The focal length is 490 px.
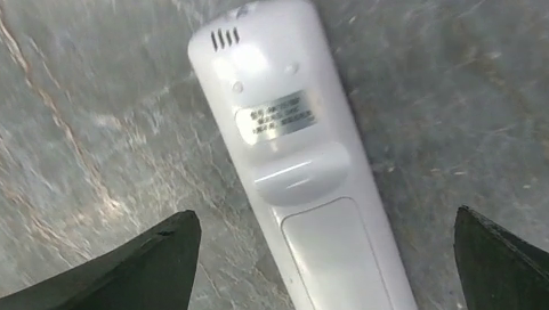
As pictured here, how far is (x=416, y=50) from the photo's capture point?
0.176 m

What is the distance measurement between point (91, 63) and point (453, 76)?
0.130 m

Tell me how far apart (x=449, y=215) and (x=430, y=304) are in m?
0.041

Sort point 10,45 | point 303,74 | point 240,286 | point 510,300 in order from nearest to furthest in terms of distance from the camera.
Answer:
point 510,300 → point 303,74 → point 10,45 → point 240,286

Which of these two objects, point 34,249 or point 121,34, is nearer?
point 121,34

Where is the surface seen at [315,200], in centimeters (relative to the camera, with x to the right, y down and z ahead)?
(1.5, 1.6, 16.9)

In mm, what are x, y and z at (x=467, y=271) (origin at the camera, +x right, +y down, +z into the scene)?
(52, 32, 128)

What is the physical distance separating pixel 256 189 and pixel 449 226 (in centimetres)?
8.2

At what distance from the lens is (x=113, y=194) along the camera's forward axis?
0.636 feet

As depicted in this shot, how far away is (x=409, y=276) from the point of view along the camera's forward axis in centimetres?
20.0

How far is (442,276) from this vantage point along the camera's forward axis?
200mm

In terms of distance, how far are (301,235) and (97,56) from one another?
9.5 cm

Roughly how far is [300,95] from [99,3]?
0.076m

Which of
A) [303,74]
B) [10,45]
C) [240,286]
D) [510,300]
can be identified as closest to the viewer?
[510,300]

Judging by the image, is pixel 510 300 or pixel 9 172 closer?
pixel 510 300

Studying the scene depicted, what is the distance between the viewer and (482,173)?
0.188 meters

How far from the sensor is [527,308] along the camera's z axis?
0.088 metres

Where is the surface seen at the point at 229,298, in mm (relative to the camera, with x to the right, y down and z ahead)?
(-18, 59, 204)

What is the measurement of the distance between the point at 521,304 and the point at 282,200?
9.3cm

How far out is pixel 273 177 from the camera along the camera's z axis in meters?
0.169

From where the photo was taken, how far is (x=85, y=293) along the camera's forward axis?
87 millimetres

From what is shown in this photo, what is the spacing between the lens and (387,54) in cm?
17.7

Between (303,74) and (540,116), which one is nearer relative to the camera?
(303,74)
